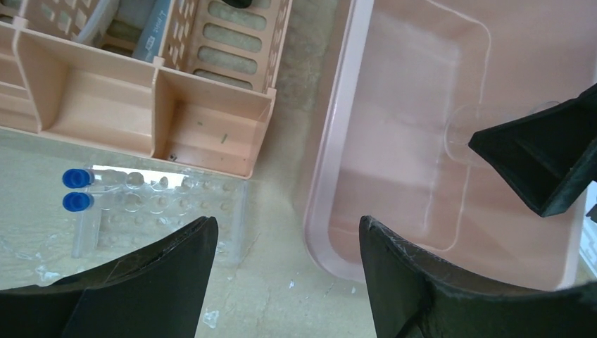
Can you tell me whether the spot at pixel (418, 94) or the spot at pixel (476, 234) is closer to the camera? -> Closer: the spot at pixel (476, 234)
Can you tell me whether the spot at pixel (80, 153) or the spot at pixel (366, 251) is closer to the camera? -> Closer: the spot at pixel (366, 251)
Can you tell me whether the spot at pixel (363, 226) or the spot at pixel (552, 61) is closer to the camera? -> Closer: the spot at pixel (363, 226)
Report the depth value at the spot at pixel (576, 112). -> Roughly 15.9 cm from the viewpoint.
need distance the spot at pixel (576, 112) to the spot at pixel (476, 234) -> About 16.3 cm apart.
